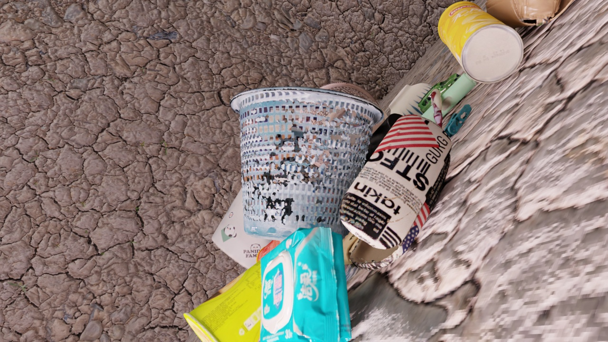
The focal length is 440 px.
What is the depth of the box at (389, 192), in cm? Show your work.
Edges: (437, 124), (346, 264)
Actual span across the line of sight ≈ 15.9 cm
Span in pixels = √((437 − 346)² + (264 − 124)²) = 167 px
Depth = focal length × actual span / span in pixels = 440 × 15.9 / 167 = 41.9 cm
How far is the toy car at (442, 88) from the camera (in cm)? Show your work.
Edges: (456, 73), (420, 110)
Actual span across the line of sight ≈ 9.1 cm
Span in pixels = √((456 − 420)² + (110 − 73)²) = 52 px
Depth = focal length × actual span / span in pixels = 440 × 9.1 / 52 = 77.0 cm
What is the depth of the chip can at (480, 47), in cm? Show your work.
Edges: (447, 8), (512, 73)
Actual span across the line of sight ≈ 12.6 cm
Span in pixels = √((512 − 447)² + (73 − 8)²) = 92 px
Depth = focal length × actual span / span in pixels = 440 × 12.6 / 92 = 60.3 cm
